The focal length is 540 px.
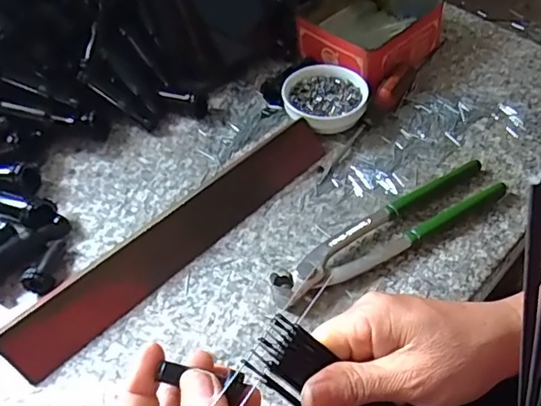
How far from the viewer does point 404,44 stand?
0.493 metres

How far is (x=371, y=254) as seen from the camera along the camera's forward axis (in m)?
0.376

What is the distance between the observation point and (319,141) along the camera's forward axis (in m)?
0.466

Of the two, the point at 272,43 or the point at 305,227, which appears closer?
the point at 305,227

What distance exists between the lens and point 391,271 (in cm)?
37.4

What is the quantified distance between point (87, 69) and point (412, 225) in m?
0.299

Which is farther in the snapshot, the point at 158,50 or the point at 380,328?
the point at 158,50

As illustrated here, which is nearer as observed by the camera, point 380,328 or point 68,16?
point 380,328

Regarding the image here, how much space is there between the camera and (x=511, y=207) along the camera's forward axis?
399 millimetres

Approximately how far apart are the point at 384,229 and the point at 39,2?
351mm

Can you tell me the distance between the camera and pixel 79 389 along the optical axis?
1.143ft

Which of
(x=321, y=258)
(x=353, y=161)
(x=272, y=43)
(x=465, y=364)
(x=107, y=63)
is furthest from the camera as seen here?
(x=272, y=43)

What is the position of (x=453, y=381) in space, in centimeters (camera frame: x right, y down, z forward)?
(9.0, 8.8, 24.6)

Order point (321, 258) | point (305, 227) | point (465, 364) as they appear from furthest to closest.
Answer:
point (305, 227) > point (321, 258) > point (465, 364)

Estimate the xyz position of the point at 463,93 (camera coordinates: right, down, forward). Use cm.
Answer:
(18.8, -10.6, 49.6)

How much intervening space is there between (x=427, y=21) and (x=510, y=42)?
4.15 inches

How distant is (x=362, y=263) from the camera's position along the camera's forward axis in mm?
372

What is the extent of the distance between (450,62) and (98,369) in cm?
41.7

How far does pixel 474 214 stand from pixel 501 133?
10.6cm

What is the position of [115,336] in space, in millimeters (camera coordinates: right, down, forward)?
(-93, 86, 369)

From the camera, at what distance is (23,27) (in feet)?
1.668

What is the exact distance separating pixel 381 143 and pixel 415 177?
0.049m

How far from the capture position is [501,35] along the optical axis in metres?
0.557
